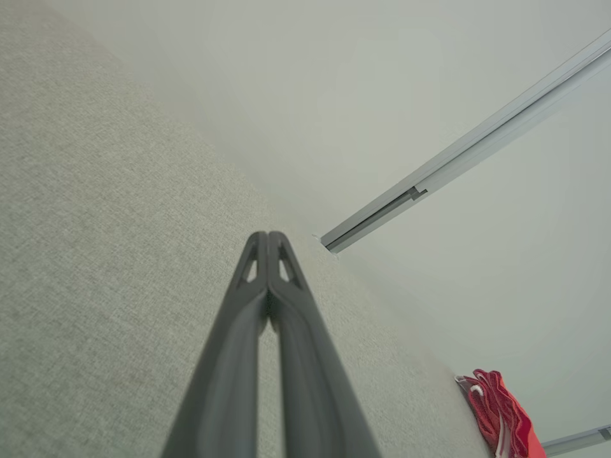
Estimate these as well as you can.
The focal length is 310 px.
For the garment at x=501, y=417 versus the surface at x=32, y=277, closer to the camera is the surface at x=32, y=277.
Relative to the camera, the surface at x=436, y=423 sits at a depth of 15.5 inches.
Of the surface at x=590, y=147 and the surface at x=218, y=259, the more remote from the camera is the surface at x=590, y=147.
